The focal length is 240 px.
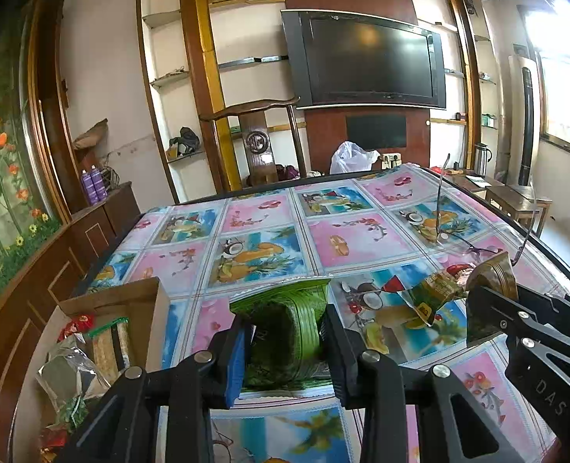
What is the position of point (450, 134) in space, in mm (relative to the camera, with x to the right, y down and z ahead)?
(1488, -910, 1647)

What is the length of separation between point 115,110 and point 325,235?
1696mm

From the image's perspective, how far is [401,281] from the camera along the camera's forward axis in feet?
0.80

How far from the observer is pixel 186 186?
1.47 m

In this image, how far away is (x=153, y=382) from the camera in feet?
0.20

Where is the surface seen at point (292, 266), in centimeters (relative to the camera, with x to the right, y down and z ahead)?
(1.0, 4.4, 30.0)

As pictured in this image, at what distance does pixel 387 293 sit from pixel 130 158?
1726mm

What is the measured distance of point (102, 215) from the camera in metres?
1.08

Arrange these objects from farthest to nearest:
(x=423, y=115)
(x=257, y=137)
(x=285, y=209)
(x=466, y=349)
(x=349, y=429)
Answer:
(x=423, y=115), (x=257, y=137), (x=285, y=209), (x=466, y=349), (x=349, y=429)

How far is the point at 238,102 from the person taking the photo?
4.348ft

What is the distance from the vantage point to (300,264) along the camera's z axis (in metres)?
0.30

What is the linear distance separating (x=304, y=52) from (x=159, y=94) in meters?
0.91

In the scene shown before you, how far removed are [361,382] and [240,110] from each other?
1084mm

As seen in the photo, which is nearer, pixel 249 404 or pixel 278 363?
pixel 278 363

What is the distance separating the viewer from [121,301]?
24.9cm

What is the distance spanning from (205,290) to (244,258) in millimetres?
74

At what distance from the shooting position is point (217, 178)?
1433 millimetres

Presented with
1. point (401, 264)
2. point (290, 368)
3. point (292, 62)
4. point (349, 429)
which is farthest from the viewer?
point (292, 62)

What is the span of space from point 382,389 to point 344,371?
1.6cm

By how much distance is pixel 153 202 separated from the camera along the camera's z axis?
1.51 metres

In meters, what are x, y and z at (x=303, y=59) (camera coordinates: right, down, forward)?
(0.102, -1.014, 1.137)

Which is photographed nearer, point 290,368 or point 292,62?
point 290,368

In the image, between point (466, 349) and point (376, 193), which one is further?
point (376, 193)
